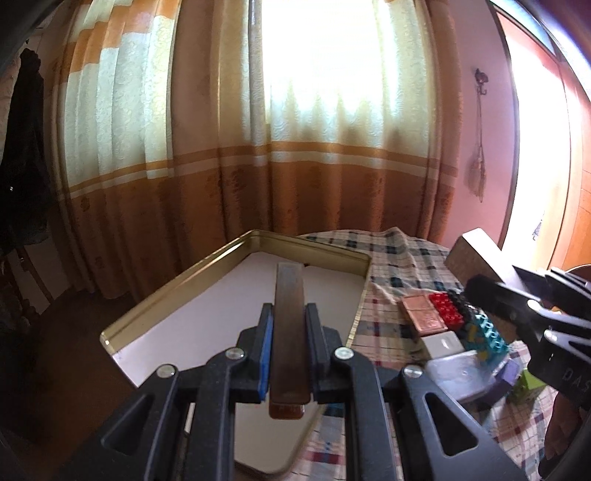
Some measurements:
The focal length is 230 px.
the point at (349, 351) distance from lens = 7.8 cm
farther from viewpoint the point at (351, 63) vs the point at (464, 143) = The point at (464, 143)
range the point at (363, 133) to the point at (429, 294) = 54.1 cm
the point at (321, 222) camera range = 73.1 cm
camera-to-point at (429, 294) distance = 26.8 cm
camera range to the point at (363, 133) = 60.0 cm
